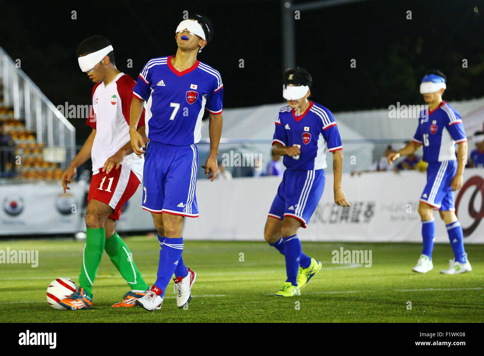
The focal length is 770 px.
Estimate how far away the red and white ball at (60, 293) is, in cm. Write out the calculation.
Opposite edges: (68, 278), (53, 308)
Actual size ≈ 30.2 cm
Apparent size = √((68 − 53)² + (308 − 278)²) = 34 px
Depth = focal length × actual size / apparent size = 770 × 30.2 / 34 = 683.9 cm
